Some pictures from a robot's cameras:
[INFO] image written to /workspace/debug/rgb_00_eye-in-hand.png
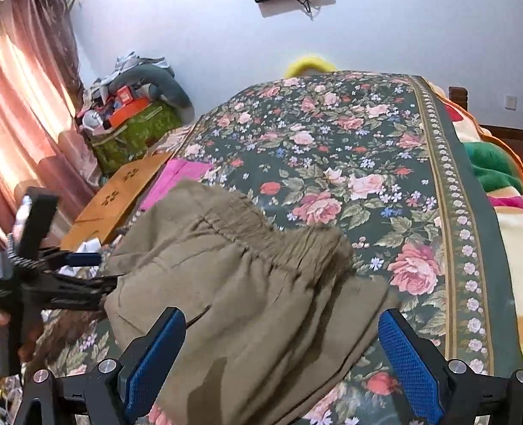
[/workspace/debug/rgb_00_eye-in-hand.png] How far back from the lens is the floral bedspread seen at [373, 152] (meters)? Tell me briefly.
0.417 m.
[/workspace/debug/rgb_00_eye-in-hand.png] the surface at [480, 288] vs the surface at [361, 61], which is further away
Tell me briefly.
Looks like the surface at [361, 61].
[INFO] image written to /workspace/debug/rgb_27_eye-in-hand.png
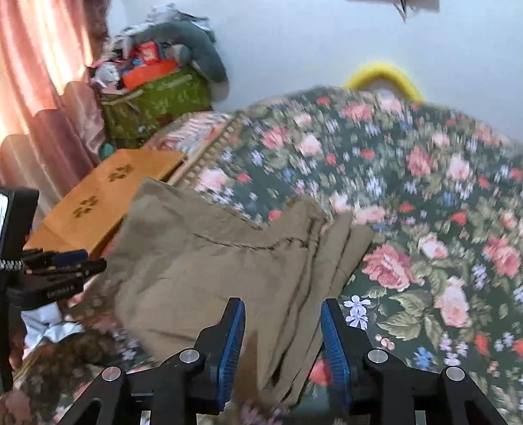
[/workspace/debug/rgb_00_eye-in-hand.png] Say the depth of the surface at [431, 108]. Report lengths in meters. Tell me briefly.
Somewhere near 0.425 m.
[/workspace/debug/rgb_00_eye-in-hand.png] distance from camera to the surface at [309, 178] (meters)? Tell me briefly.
Depth: 0.376 m.
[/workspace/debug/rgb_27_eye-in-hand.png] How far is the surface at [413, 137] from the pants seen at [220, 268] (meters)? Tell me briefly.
Approximately 0.402 m.
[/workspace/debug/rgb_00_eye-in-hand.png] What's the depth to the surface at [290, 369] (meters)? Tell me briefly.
Estimated at 0.138 m.
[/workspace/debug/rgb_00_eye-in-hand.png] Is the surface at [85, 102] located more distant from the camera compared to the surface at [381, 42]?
Yes.
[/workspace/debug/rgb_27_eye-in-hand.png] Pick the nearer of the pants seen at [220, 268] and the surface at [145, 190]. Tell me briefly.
Going with the pants seen at [220, 268].
